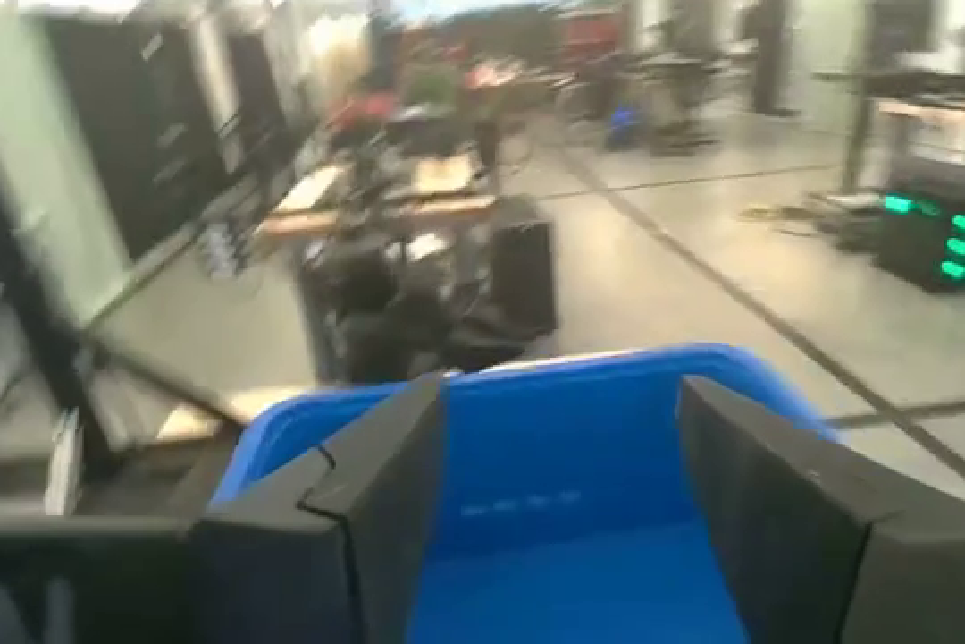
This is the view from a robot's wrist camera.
Along where the gripper points, the separation between its tips and the bin at (544, 467) is 14.2 inches.
To point right at the bin at (544, 467), the image-frame shift for the gripper is down.
